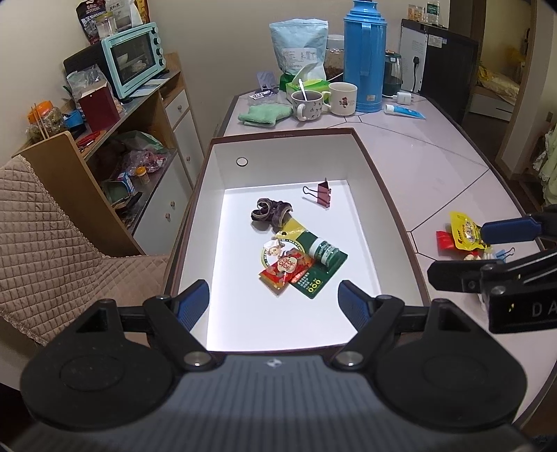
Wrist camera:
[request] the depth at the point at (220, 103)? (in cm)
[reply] Around 136.4 cm
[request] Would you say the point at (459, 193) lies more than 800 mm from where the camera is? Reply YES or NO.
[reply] NO
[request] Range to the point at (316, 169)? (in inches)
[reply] Around 18.5 in
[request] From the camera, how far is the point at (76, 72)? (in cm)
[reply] Around 69.0 cm
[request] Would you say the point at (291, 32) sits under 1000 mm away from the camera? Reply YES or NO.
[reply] YES
